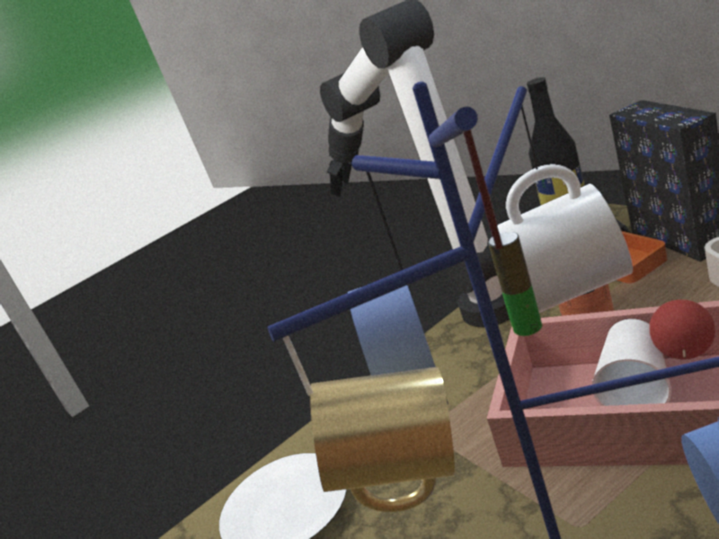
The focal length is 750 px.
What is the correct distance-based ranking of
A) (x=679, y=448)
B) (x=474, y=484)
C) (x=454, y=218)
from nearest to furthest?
1. (x=454, y=218)
2. (x=679, y=448)
3. (x=474, y=484)

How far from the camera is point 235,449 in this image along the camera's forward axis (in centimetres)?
276.1

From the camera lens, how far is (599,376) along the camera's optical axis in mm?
903

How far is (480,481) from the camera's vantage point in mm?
883

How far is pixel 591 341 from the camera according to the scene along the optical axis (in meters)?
0.985

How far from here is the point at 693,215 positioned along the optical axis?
1101mm

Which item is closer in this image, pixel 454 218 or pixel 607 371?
pixel 454 218

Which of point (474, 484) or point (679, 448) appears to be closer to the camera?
point (679, 448)

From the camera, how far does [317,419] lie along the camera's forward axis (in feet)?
1.585

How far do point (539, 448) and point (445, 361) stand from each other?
285mm

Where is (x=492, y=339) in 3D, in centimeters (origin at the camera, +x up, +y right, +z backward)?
(-5.0, 9.5, -53.8)

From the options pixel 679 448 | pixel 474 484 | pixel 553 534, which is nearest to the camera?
pixel 553 534

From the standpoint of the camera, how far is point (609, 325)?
964mm

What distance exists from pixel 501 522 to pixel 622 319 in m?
0.308

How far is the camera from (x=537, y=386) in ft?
3.274

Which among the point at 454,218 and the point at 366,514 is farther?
the point at 366,514

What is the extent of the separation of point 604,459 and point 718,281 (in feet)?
1.237

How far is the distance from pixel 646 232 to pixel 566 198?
680 millimetres

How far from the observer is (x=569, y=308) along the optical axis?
1064mm

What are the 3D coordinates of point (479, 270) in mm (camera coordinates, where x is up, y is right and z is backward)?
(-1, 82, -515)

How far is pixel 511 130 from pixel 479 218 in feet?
0.290

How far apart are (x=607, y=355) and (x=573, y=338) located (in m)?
0.110

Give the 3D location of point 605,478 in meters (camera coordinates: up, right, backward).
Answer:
(-0.230, 0.271, -0.826)
